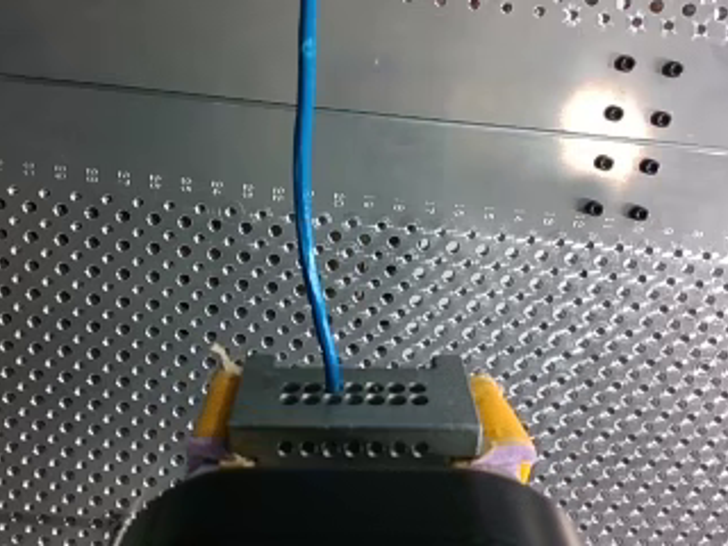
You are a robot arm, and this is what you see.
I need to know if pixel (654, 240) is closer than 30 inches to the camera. Yes.
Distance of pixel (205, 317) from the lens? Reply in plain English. The camera is 18.4 inches from pixel (205, 317).
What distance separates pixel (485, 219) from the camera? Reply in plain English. Approximately 17.9 inches.
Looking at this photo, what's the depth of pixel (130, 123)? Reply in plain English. Somewhere near 17.0 inches.
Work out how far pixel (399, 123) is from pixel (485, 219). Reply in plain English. ~3.3 inches
